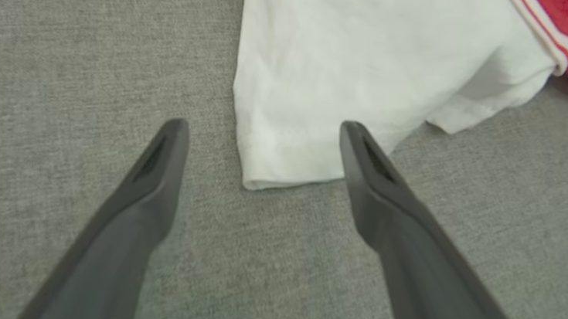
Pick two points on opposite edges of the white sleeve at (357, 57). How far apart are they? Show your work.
Actual size ≈ 12.3 cm
Edges: (240, 47), (548, 75)
Size in the image = sqrt((548 - 240)^2 + (75 - 47)^2) = 309 px
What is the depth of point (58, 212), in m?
0.11
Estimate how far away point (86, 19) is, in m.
0.14
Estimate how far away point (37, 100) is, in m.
0.12
